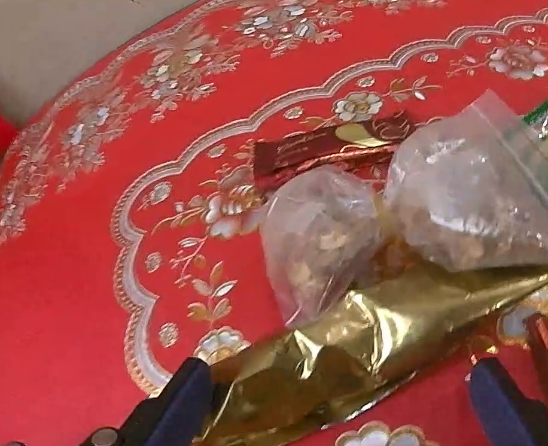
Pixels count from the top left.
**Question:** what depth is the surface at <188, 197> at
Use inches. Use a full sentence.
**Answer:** Looking through the camera, the surface at <188, 197> is about 8.1 inches away.

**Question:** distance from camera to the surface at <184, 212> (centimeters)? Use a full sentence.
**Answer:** The surface at <184, 212> is at a depth of 20.2 centimeters.

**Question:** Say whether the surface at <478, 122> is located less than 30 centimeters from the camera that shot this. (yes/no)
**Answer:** Yes

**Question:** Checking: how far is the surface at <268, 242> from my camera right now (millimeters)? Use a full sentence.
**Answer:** The range from the camera to the surface at <268, 242> is 134 millimeters.

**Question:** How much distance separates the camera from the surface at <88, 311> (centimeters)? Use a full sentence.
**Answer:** The surface at <88, 311> sits 19.1 centimeters from the camera.

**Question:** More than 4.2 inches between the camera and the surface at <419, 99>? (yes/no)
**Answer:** Yes

